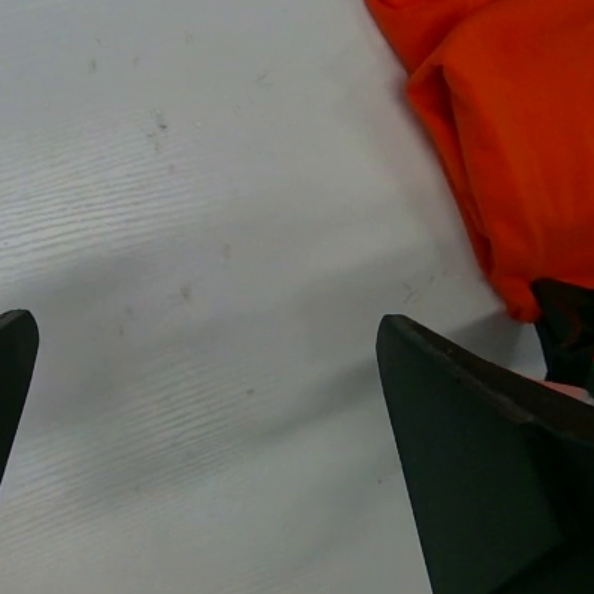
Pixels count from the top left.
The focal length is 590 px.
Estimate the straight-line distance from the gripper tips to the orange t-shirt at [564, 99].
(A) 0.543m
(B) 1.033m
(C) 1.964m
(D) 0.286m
D
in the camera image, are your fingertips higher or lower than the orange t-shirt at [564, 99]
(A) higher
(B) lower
B
